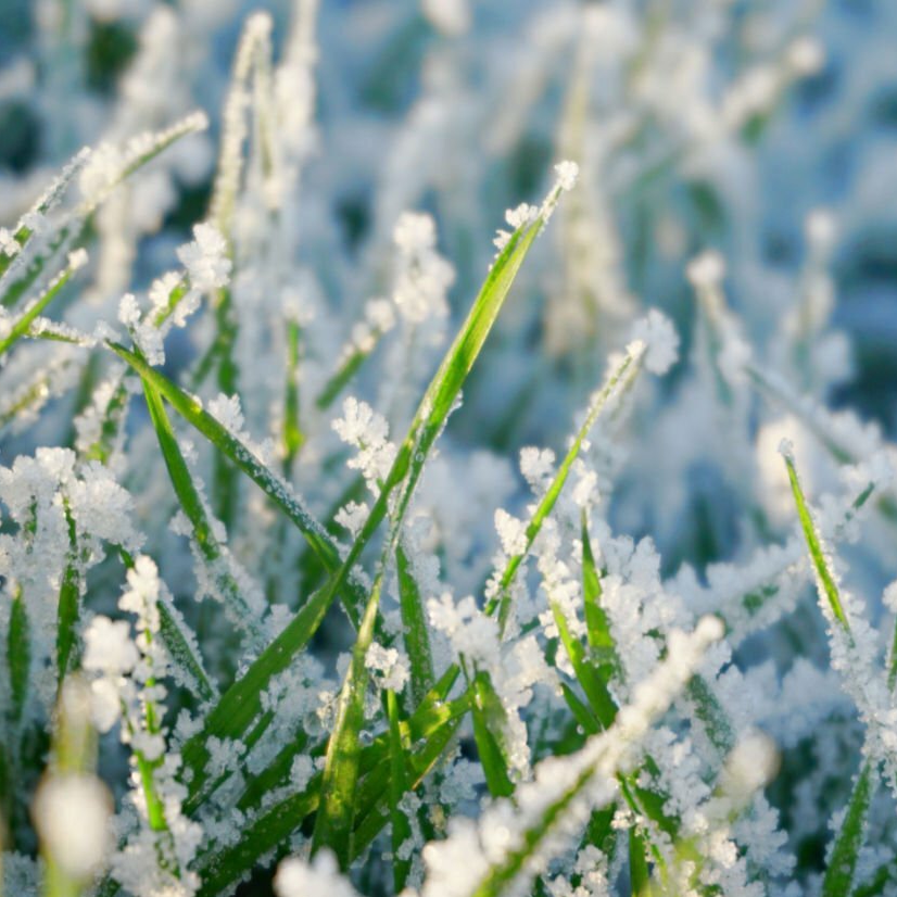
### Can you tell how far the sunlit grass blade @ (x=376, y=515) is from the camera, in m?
0.142 meters

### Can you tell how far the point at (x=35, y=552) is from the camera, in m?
0.148 meters

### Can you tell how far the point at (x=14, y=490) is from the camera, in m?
0.145 meters

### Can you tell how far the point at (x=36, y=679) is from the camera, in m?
0.153 meters

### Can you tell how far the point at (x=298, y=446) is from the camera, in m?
0.179 meters

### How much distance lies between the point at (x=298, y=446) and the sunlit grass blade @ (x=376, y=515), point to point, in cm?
3.9 centimeters

